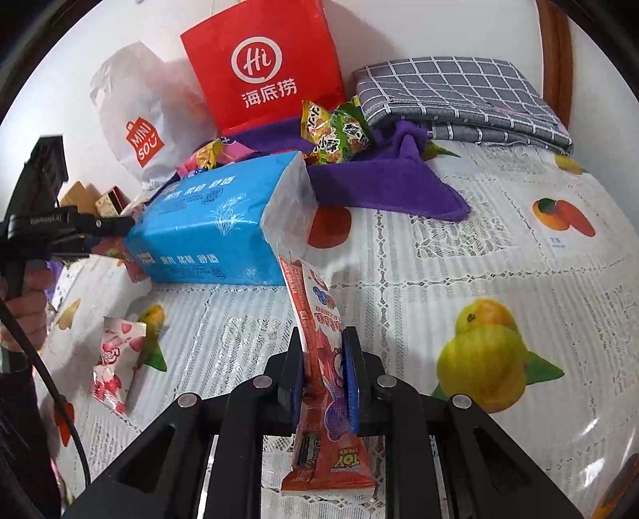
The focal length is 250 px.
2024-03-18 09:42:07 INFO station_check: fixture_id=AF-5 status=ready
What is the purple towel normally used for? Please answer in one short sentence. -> It is normally used for drying or wiping things.
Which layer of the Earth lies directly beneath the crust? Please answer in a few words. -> The mantle
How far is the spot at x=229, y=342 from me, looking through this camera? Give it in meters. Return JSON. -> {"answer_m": 0.140}
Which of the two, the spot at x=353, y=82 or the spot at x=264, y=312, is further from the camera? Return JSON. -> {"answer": "spot at x=353, y=82"}
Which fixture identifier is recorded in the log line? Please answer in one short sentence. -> The recorded fixture identifier is AF-5.
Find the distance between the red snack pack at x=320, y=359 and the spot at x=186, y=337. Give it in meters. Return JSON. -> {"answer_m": 0.111}
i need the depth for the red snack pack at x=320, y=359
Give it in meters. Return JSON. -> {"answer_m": 0.094}
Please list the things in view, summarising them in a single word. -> Packages
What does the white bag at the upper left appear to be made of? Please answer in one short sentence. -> It appears to be made of thin plastic.
